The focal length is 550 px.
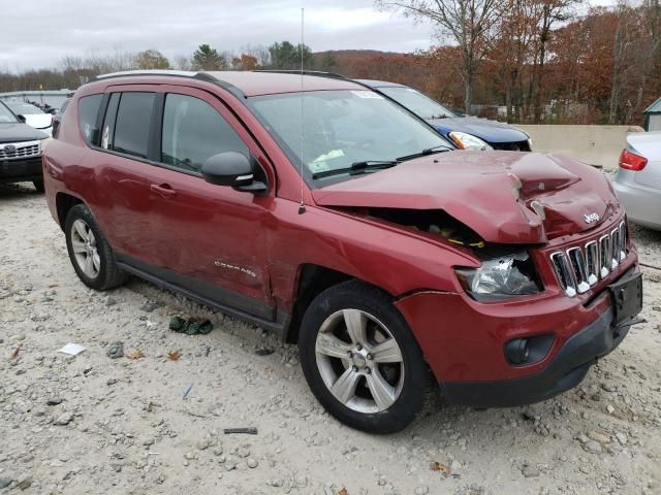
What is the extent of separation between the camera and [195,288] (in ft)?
12.1

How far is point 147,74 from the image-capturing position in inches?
161

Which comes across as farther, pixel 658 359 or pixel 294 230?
pixel 658 359

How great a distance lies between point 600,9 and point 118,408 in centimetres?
3152

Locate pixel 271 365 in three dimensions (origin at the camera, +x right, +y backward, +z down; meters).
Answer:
(-0.39, -3.64, 0.78)

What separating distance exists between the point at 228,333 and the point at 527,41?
1044 inches

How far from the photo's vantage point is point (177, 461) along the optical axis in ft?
9.12

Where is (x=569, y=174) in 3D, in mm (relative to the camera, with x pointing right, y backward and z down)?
(1262, -2904, -384)

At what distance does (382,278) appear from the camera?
99.7 inches

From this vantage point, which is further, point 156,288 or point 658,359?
point 156,288

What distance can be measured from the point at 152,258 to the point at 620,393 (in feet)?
10.4

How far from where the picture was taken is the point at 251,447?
9.43 ft

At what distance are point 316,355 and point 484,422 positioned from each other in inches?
38.9

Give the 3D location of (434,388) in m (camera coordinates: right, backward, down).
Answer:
(0.52, -2.75, 0.71)

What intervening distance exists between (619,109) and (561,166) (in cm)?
2461

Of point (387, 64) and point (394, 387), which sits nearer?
point (394, 387)

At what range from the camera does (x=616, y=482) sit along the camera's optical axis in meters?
2.54

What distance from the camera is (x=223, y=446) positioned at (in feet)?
9.47

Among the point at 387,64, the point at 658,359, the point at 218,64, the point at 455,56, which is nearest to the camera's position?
the point at 658,359

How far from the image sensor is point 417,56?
26922mm

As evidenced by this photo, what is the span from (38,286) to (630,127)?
512 inches

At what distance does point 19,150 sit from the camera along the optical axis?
9.17 metres

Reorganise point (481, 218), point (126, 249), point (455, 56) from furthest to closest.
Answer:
point (455, 56) > point (126, 249) > point (481, 218)
